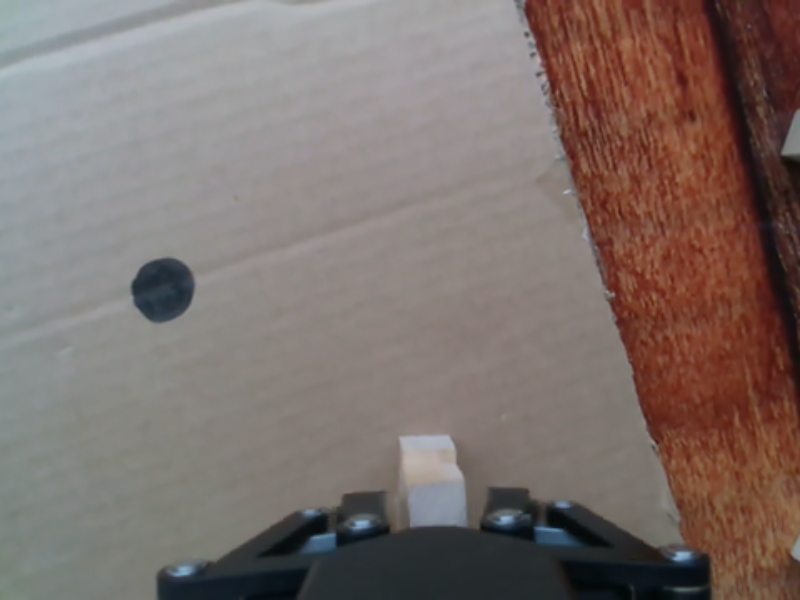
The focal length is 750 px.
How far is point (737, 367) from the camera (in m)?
0.31
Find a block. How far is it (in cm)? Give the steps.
Pixel: (430, 480)
Opposite edges: (399, 481), (464, 481)
Size in pixels = 464 - 399 = 65 px
Actual size ≈ 2.3 cm
Distance from the camera = focal length × actual size / size in pixels = 750 × 2.3 / 65 = 26.5 cm
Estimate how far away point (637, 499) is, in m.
0.31
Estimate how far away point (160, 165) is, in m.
0.27
